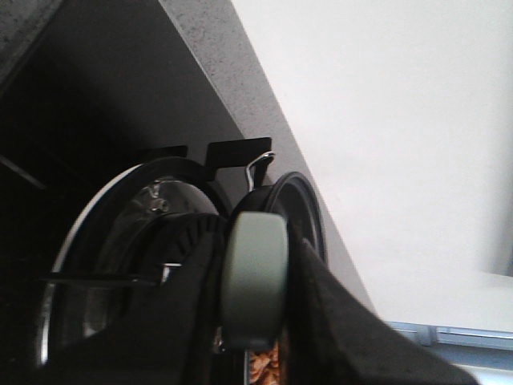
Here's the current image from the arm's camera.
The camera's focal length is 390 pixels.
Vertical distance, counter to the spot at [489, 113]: 22.8 centimeters
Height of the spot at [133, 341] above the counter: 11.8 centimeters
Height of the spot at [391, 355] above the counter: 15.6 centimeters
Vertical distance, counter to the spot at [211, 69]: 0.0 centimeters
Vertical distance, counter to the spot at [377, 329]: 15.3 centimeters
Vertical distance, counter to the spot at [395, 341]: 15.6 centimeters
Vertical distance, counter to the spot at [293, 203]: 7.0 centimeters
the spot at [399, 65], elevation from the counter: 14.5 centimeters
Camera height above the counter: 16.3 centimeters
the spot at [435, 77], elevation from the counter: 17.7 centimeters
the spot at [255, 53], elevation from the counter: 0.0 centimeters
